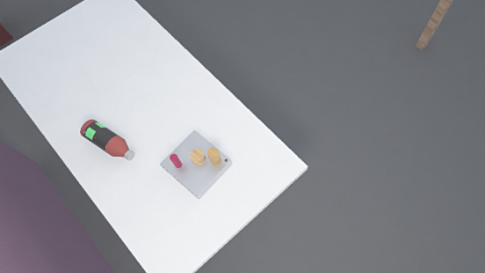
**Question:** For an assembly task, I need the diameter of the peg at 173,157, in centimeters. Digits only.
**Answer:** 2.2

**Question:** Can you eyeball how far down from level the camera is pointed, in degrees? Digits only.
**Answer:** 64

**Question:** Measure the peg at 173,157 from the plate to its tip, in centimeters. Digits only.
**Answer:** 5.8

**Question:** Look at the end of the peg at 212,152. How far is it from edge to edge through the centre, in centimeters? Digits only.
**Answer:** 3.3

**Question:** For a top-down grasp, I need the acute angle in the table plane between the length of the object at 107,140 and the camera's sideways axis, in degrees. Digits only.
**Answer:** 35

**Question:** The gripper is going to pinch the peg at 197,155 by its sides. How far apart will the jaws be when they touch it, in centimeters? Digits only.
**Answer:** 4.2

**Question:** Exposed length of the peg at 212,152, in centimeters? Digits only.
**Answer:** 6.3

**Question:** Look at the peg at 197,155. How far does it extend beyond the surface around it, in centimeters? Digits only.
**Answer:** 2.7

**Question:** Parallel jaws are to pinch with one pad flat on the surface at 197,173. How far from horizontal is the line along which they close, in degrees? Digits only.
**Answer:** 90

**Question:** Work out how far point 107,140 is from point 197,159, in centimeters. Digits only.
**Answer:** 27.7

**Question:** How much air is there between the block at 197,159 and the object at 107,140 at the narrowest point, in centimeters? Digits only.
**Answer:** 8.9

